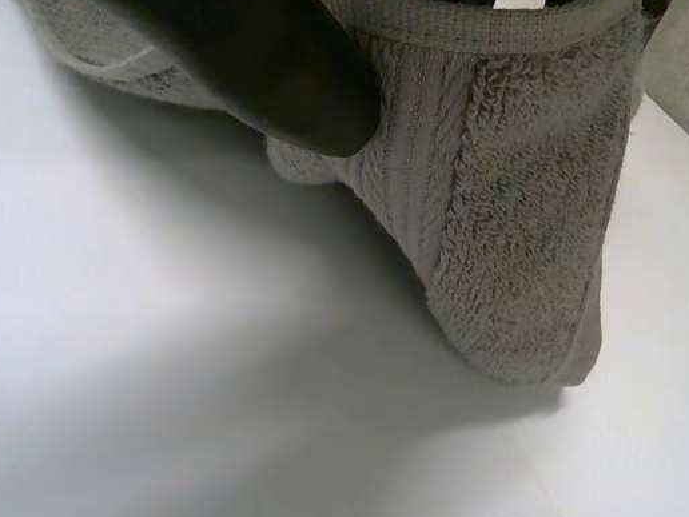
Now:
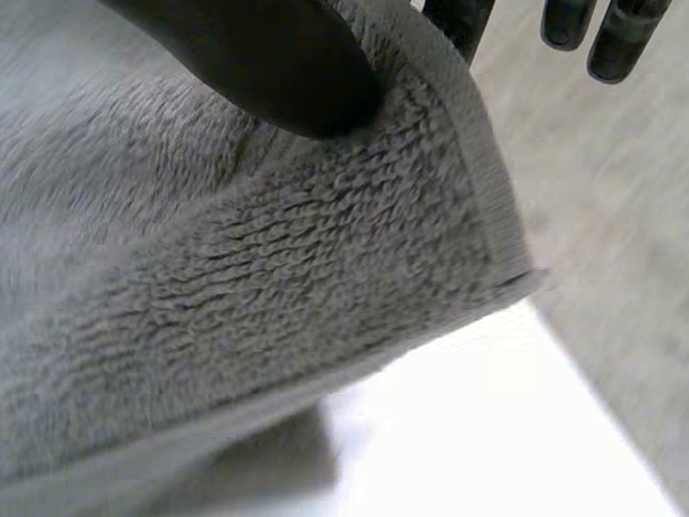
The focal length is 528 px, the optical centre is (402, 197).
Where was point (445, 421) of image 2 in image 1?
out of view
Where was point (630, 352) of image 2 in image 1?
out of view
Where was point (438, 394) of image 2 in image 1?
out of view
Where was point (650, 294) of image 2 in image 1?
out of view
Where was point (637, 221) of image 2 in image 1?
out of view
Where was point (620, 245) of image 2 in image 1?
out of view
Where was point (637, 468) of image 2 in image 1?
out of view
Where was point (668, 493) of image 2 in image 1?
out of view
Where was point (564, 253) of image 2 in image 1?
out of view
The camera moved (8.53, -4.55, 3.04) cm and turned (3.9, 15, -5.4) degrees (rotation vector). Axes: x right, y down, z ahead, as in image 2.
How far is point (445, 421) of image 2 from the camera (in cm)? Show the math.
In image 1: out of view, so can't triangulate
Depth by eye ≈ 40.7 cm
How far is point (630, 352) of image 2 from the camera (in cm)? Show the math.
In image 1: out of view, so can't triangulate
Depth by eye ≈ 59.7 cm
